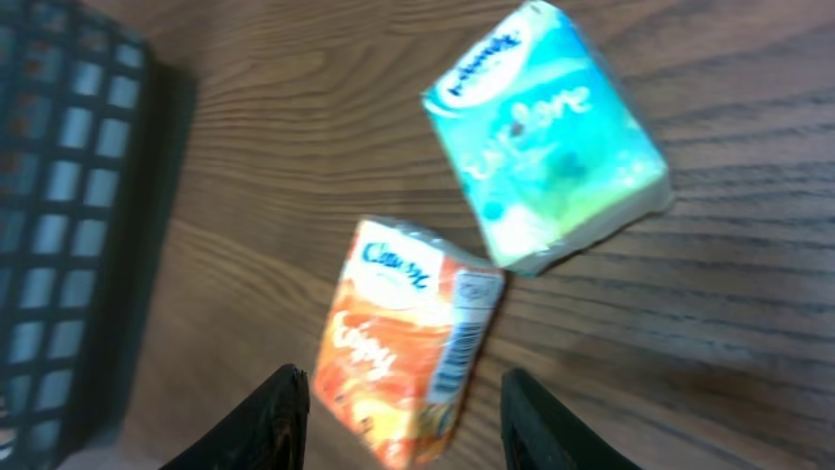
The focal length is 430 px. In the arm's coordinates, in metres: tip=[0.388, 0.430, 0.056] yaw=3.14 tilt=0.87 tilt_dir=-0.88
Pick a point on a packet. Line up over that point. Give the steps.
Packet: pixel (419, 291)
Where the gripper would land: (523, 365)
Offset right in the picture: about -0.022 m
Offset up in the picture: about 0.024 m
Picture right, in the arm's axes = (cos(yaw), sin(yaw)) = (cos(3.14), sin(3.14)) = (-1.000, 0.002)
Picture up, in the arm's axes = (-sin(yaw), cos(yaw)) = (-0.002, -1.000)
Move = offset right * picture right + offset up * picture up = -0.022 * (-1.000, 0.002) + 0.024 * (-0.002, -1.000) = (0.022, -0.024) m
Goal = tip + move = (0.388, 0.430) + (0.022, -0.024) = (0.410, 0.406) m
Distance to move = sqrt(0.022^2 + (-0.024)^2) = 0.033 m
Lined up already (within 0.02 m)? 0.033 >= 0.02, so no
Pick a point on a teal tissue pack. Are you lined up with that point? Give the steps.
Teal tissue pack: pixel (557, 161)
Where the gripper would land: (523, 365)
Offset right in the picture: about 0.025 m
Offset up in the picture: about 0.057 m
Picture right, in the arm's axes = (cos(yaw), sin(yaw)) = (cos(3.14), sin(3.14)) = (-1.000, 0.002)
Picture up, in the arm's axes = (-sin(yaw), cos(yaw)) = (-0.002, -1.000)
Move = offset right * picture right + offset up * picture up = 0.025 * (-1.000, 0.002) + 0.057 * (-0.002, -1.000) = (-0.025, -0.057) m
Goal = tip + move = (0.388, 0.430) + (-0.025, -0.057) = (0.363, 0.373) m
Distance to move = sqrt((-0.025)^2 + (-0.057)^2) = 0.062 m
Lined up (within 0.02 m)? 0.062 >= 0.02, so no
